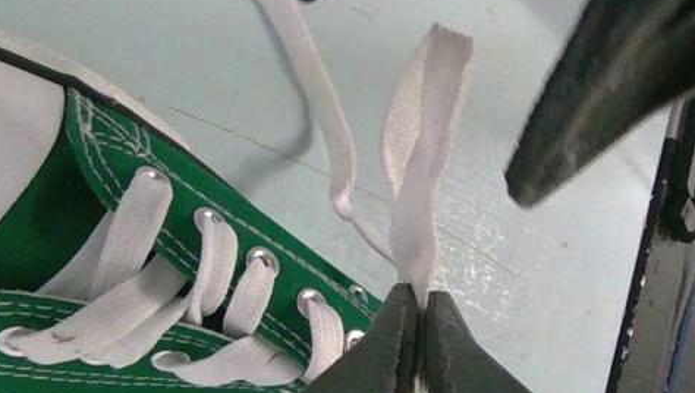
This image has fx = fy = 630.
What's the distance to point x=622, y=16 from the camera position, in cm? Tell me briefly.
From the lens, point x=622, y=16 is about 8.0 centimeters away.

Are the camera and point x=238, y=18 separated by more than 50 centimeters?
no

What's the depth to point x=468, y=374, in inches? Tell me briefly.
The z-distance from the camera to point x=468, y=374 is 3.5 inches.

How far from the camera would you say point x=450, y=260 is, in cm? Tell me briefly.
In camera coordinates, point x=450, y=260 has a depth of 28.4 centimeters.

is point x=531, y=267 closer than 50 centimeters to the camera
yes

